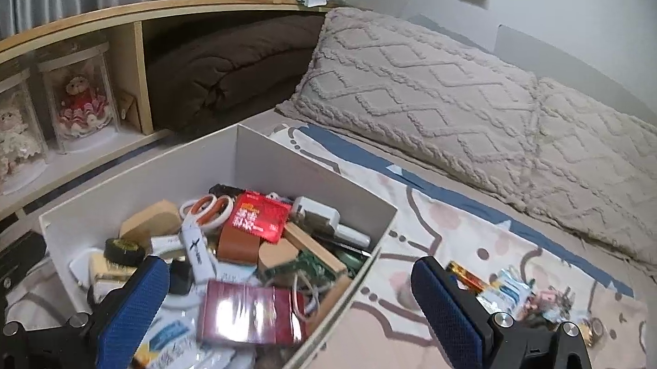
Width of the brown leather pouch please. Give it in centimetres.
4.5

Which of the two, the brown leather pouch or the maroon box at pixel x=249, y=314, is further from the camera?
brown leather pouch

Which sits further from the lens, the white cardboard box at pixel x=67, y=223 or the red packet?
red packet

